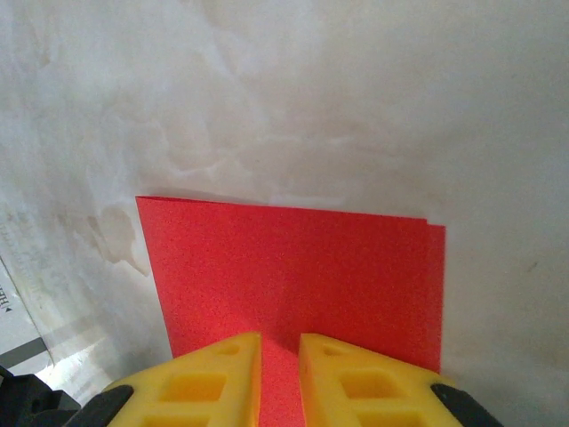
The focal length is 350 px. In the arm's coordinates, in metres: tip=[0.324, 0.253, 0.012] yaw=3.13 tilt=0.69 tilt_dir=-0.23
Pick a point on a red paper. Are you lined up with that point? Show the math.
Red paper: pixel (283, 273)
Going straight down, the gripper lands at: (291, 345)
Gap right in the picture ≈ -0.002 m
Gap up in the picture ≈ 0.021 m
Picture right, in the arm's axes = (cos(yaw), sin(yaw)) = (cos(3.13), sin(3.13)) = (-1.000, 0.012)
Picture up, in the arm's axes = (-sin(yaw), cos(yaw)) = (-0.012, -1.000)
Move = gap right * picture right + gap up * picture up = -0.002 * (-1.000, 0.012) + 0.021 * (-0.012, -1.000) = (0.002, -0.021) m
Goal = tip + move = (0.324, 0.253) + (0.002, -0.021) = (0.326, 0.232) m
Length of the move = sqrt(0.002^2 + (-0.021)^2) = 0.021 m
Lined up (within 0.02 m)? 0.021 >= 0.02, so no
